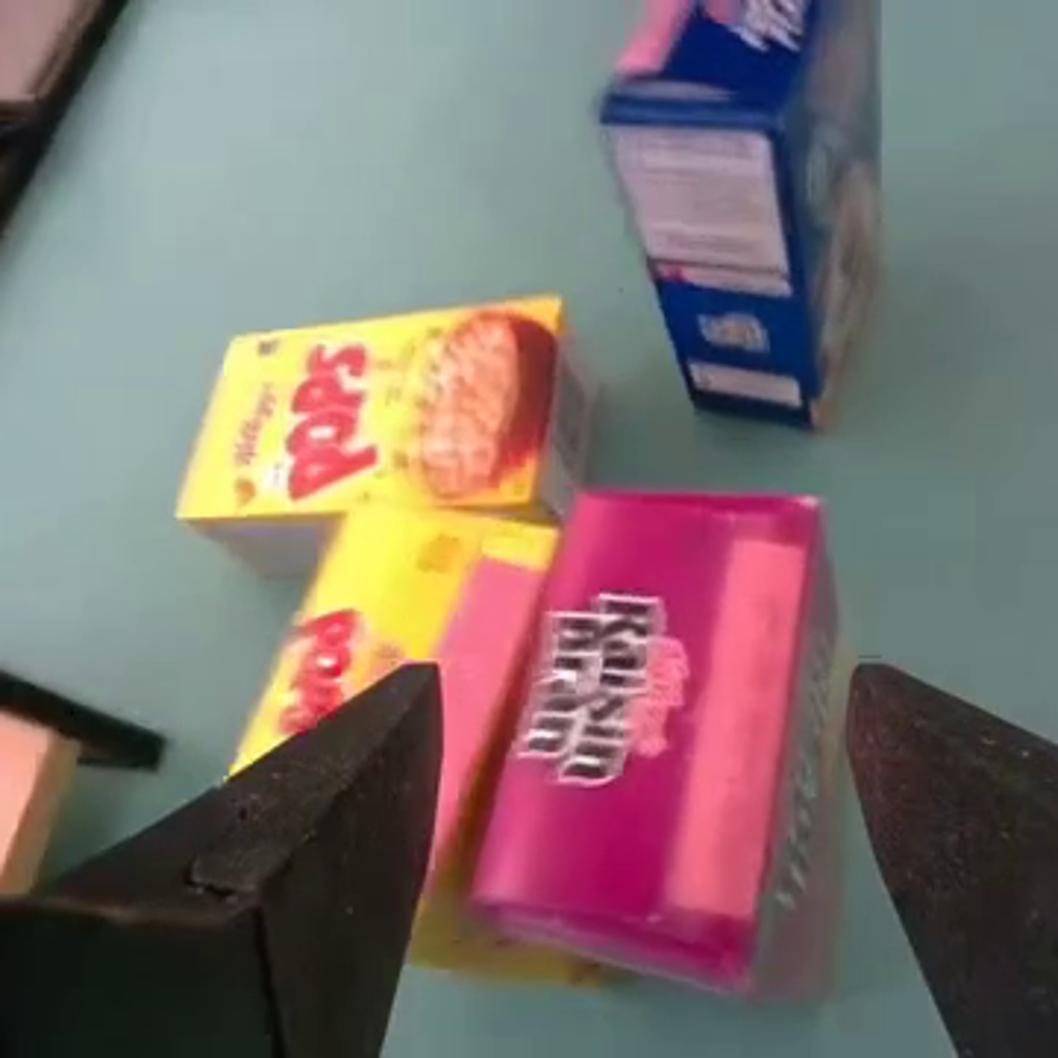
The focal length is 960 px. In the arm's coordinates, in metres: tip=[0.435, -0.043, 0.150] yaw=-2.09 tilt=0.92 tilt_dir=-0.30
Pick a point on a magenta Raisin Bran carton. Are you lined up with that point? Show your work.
Magenta Raisin Bran carton: pixel (665, 727)
Going straight down, the gripper lands at: (690, 776)
Error right in the image ≈ -0.003 m
Error up in the image ≈ 0.007 m
Image right, in the arm's axes = (cos(yaw), sin(yaw)) = (cos(-2.09), sin(-2.09)) = (-0.496, -0.868)
Image up, in the arm's axes = (-sin(yaw), cos(yaw)) = (0.868, -0.496)
Move = error right * image right + error up * image up = -0.003 * (-0.496, -0.868) + 0.007 * (0.868, -0.496) = (0.008, -0.001) m
Goal = tip + move = (0.435, -0.043) + (0.008, -0.001) = (0.443, -0.044) m
Length of the move = sqrt(0.008^2 + (-0.001)^2) = 0.008 m
Lined up (within 0.02 m)? 0.008 < 0.02, so yes
